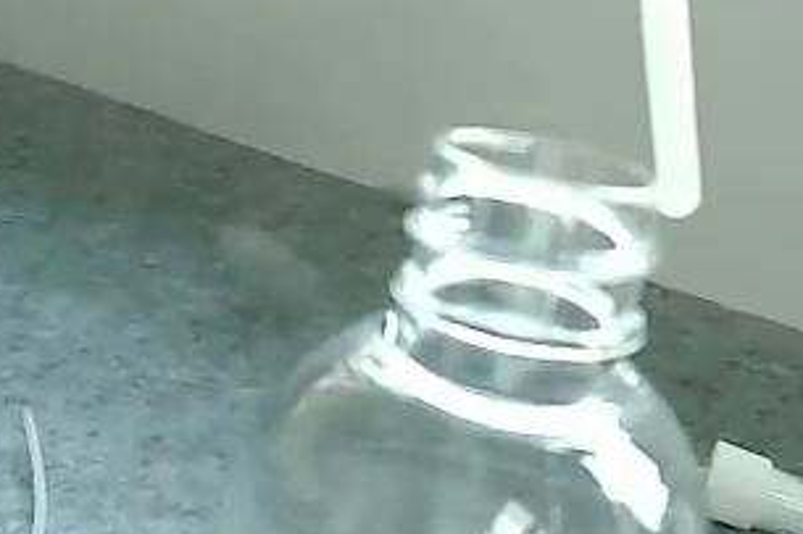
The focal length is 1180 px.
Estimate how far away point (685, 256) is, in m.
0.47
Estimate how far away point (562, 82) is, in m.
0.47
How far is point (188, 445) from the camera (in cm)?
34.9
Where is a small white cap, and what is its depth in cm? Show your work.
Pixel: (754, 495)
Edges: (762, 530), (786, 472)
Span in the image = sqrt((786 - 762)^2 + (530 - 472)^2) = 63 px
Actual span ≈ 1.8 cm
Distance from the camera = focal length * actual span / span in the image = 1180 * 1.8 / 63 = 33.7 cm
